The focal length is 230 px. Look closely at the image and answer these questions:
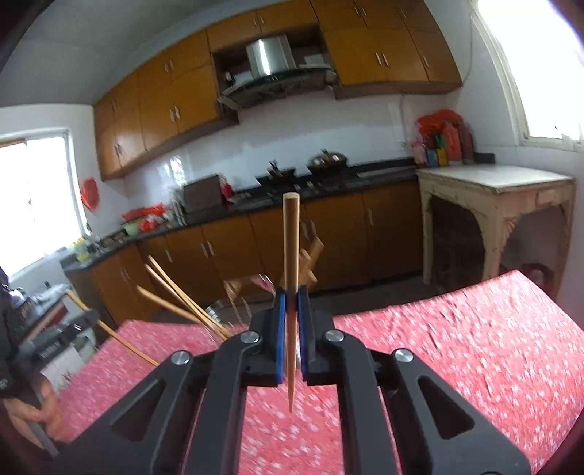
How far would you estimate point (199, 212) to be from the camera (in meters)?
1.88

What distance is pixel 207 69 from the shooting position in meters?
1.32

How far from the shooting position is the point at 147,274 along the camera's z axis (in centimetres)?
175.2

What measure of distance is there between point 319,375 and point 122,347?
0.69 meters

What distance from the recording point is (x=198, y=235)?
5.124 ft

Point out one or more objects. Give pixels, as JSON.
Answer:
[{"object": "holder", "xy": [233, 311]}]

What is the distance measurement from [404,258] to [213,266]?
141.8 cm

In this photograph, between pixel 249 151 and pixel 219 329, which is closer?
pixel 219 329

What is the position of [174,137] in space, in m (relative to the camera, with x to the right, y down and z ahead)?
(-0.964, -0.834, 1.543)

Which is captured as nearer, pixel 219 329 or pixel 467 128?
pixel 219 329

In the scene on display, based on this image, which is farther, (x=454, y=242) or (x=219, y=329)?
(x=454, y=242)

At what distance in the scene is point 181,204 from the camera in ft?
6.71

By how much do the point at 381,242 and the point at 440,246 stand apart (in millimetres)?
425

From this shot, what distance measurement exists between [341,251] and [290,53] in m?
1.56

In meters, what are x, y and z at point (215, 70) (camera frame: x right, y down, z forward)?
(-0.600, -1.339, 1.344)

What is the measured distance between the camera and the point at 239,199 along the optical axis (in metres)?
1.88

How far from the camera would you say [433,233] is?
118.9 cm

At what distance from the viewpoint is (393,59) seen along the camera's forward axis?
3.778 ft
